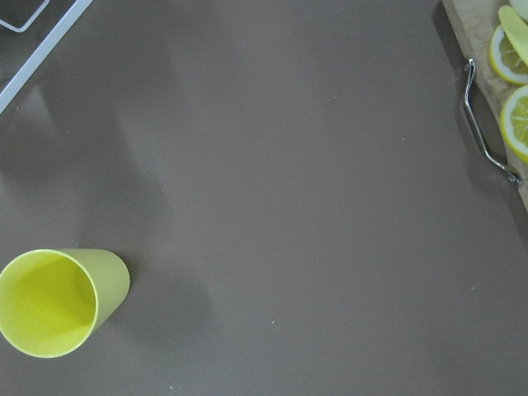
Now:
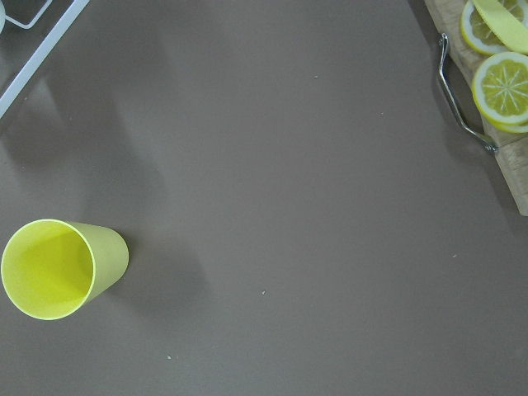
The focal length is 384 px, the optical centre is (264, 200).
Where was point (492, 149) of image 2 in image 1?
[515, 181]
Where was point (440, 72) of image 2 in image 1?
[466, 99]
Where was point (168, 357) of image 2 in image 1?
[170, 387]
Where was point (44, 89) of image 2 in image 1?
[38, 98]
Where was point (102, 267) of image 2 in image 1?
[104, 301]
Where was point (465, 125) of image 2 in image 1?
[489, 156]
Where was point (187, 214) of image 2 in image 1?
[193, 238]
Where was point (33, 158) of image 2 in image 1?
[26, 173]
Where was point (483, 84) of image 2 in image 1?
[512, 116]
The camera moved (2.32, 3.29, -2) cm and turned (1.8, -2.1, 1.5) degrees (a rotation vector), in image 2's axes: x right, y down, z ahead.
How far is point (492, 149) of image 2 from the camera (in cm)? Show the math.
Same point in image 1: (515, 181)
Lens distortion: small
Without the rotation = (515, 181) rotated by (-1.8, 2.1, -1.5) degrees = (535, 186)
Disparity in x = 535 − 492 = 43 px
Pixels from centre = 535 − 264 = 271 px
Depth = (focal length × move right − pixels from centre × move ahead) ÷ disparity = (384 × 2.32 − 271 × (-2)) ÷ 43 = (890.88 − (-542)) ÷ 43 = 1432.88 ÷ 43 = 33.3 cm
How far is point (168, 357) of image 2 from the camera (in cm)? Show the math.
Same point in image 1: (170, 387)
Lens distortion: small
Without the rotation = (170, 387) rotated by (-1.8, 2.1, -1.5) degrees = (189, 403)
Disparity in y = 403 − 357 = 46 px
Pixels from centre = 403 − 200 = 203 px
Depth = (focal length × move down − pixels from centre × move ahead) ÷ disparity = (384 × 3.29 − 203 × (-2)) ÷ 46 = (1263.36 − (-406)) ÷ 46 = 1669.36 ÷ 46 = 36.3 cm
